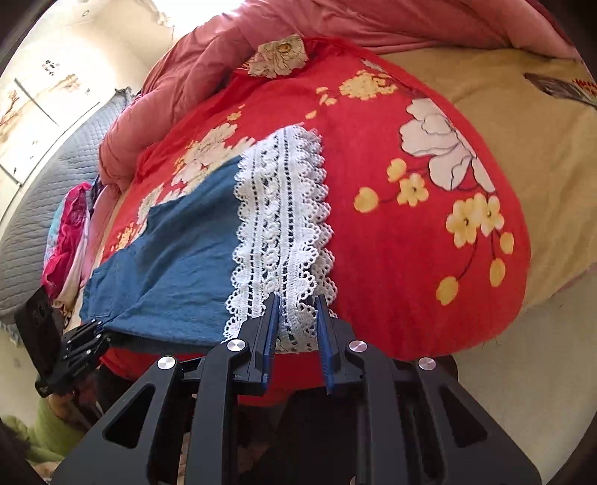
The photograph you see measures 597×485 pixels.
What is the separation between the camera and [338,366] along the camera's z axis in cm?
7.0

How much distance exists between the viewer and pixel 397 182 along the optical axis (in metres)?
0.14

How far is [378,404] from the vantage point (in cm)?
4.9

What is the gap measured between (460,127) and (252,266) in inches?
7.90

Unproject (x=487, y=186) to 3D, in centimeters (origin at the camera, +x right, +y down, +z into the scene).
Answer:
(12.7, -3.9, 10.9)

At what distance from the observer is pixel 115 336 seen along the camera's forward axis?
0.672ft

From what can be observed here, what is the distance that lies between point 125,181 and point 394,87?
3.537ft

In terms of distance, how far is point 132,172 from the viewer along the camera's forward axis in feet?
2.53

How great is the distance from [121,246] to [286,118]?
47.7 cm

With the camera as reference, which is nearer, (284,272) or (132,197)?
(284,272)

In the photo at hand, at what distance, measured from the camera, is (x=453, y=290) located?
0.358 feet

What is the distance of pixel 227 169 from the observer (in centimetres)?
21.0

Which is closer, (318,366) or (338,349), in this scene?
(338,349)

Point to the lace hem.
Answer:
(283, 221)

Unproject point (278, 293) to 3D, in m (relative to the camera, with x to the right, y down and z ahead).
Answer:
(-0.010, 0.027, 0.128)

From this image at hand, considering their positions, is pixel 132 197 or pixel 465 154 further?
pixel 132 197

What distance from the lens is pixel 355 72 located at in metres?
0.25

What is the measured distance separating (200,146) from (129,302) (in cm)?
34.6

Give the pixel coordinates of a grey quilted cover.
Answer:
(41, 209)

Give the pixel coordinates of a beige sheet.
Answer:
(522, 149)
